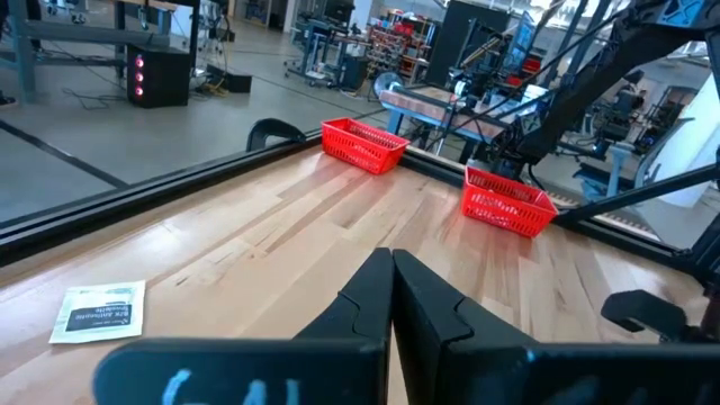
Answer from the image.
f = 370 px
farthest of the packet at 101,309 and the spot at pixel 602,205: the spot at pixel 602,205
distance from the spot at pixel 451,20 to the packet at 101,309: 231.8 cm
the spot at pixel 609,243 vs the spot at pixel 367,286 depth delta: 60.4 cm
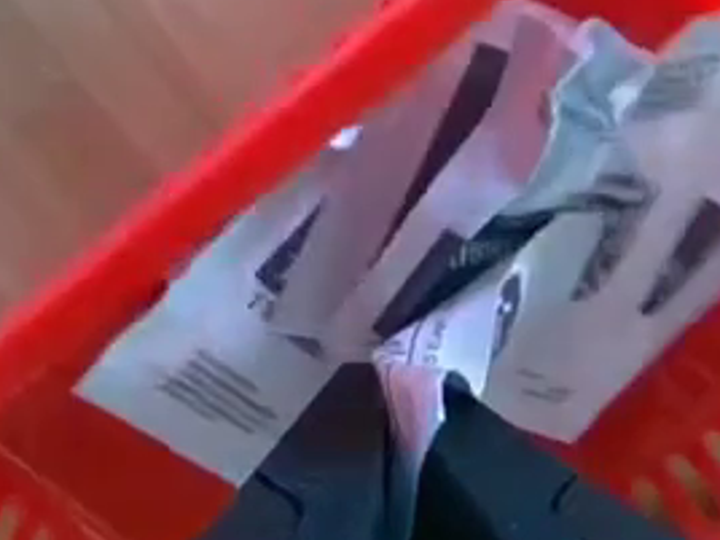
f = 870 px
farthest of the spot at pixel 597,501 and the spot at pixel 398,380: the spot at pixel 398,380
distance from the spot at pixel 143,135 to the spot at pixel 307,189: 2.5 cm
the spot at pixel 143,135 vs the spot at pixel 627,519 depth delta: 5.3 cm
